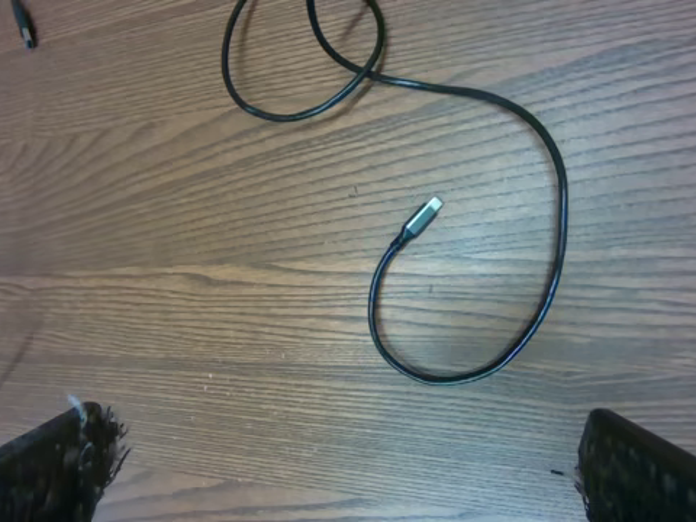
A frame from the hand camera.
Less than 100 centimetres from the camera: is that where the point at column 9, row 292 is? yes
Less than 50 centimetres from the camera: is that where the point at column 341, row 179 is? yes
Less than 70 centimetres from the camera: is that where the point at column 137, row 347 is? yes
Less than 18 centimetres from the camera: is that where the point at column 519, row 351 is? no
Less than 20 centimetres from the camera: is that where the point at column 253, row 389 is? no
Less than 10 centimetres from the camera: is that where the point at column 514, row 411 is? no
